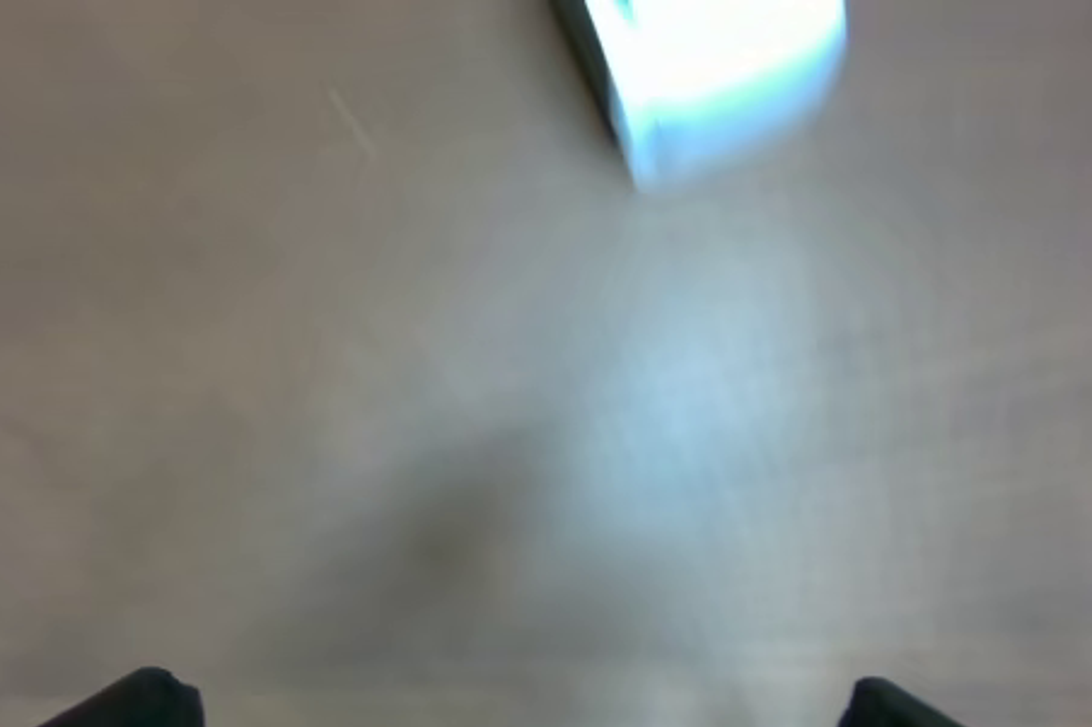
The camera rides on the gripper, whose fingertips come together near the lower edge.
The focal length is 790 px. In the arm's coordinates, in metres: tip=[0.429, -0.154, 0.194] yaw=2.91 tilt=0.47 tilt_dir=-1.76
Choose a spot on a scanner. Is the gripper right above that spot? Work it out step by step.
Scanner: at (706, 71)
Spot straight below the gripper: (518, 529)
Offset right in the picture ~ 0.064 m
Offset up in the picture ~ 0.165 m
Picture right, in the arm's axes = (cos(yaw), sin(yaw)) = (cos(2.91), sin(2.91)) = (-0.973, 0.230)
Picture up, in the arm's axes = (-sin(yaw), cos(yaw)) = (-0.230, -0.973)
Move = offset right * picture right + offset up * picture up = 0.064 * (-0.973, 0.230) + 0.165 * (-0.230, -0.973) = (-0.100, -0.146) m
Goal = tip + move = (0.429, -0.154) + (-0.100, -0.146) = (0.329, -0.300) m
Length of the move = sqrt((-0.100)**2 + (-0.146)**2) = 0.177 m
Lined up (within 0.02 m)? 0.177 >= 0.02, so no
